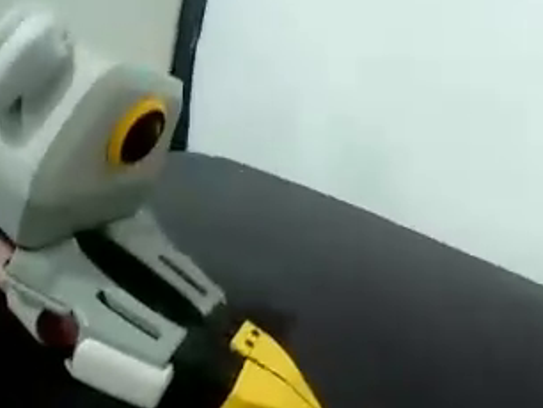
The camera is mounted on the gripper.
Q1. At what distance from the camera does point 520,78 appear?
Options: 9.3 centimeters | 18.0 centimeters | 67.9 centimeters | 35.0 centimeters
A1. 35.0 centimeters

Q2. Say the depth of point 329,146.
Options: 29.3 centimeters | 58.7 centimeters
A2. 58.7 centimeters

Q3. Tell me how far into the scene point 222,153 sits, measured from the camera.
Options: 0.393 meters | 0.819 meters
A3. 0.819 meters

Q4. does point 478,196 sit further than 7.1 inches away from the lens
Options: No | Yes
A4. Yes

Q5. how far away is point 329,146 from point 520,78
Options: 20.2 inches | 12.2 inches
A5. 12.2 inches

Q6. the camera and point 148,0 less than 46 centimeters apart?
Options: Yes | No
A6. No

